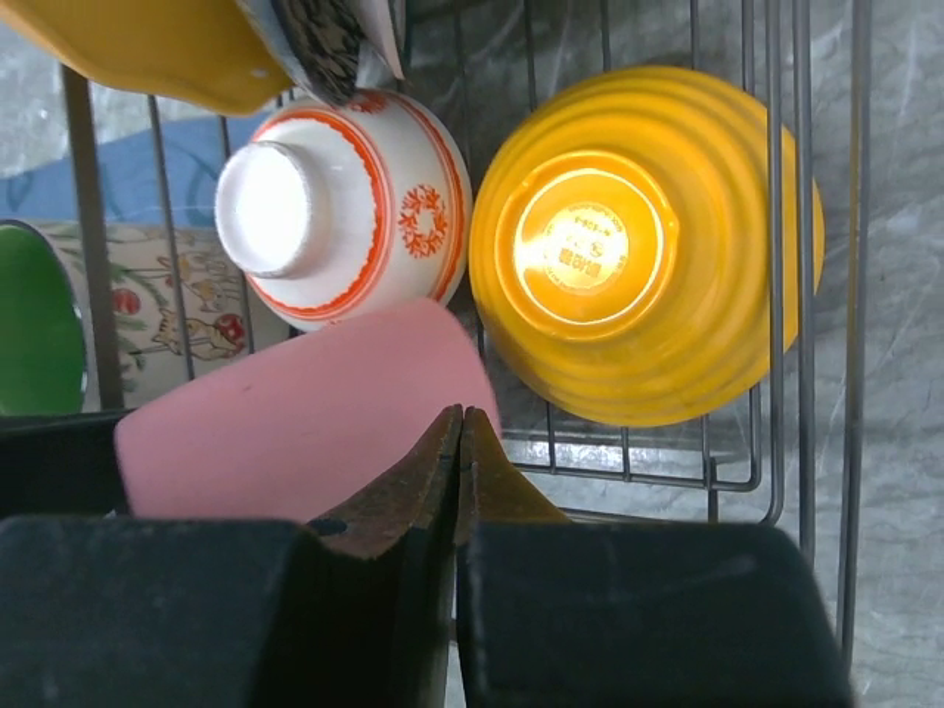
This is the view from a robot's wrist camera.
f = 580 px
Not the length, the width: how wide is the yellow bowl at pixel (621, 242) in cm? Return JSON.
Answer: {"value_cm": 10.0}
